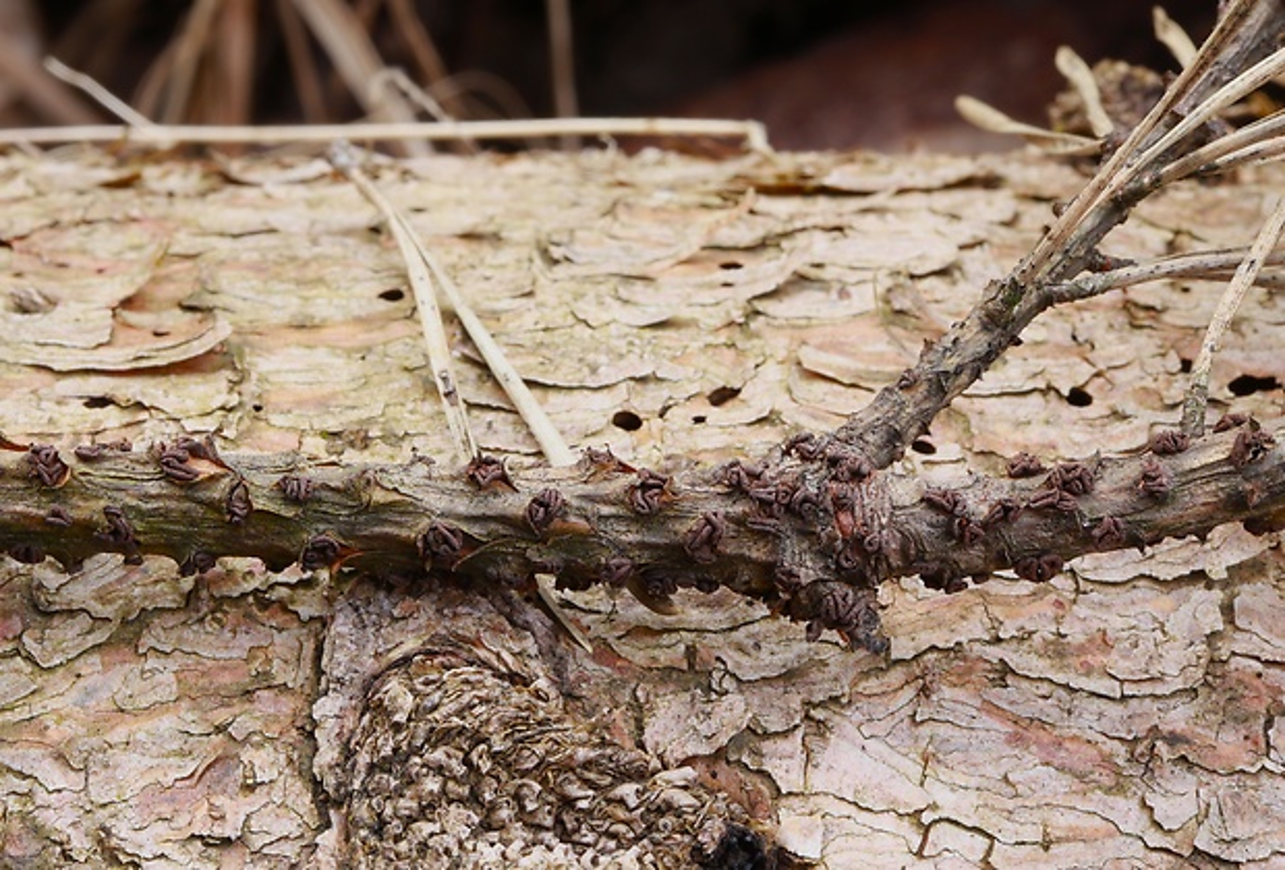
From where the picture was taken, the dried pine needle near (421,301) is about 207 millimetres away.
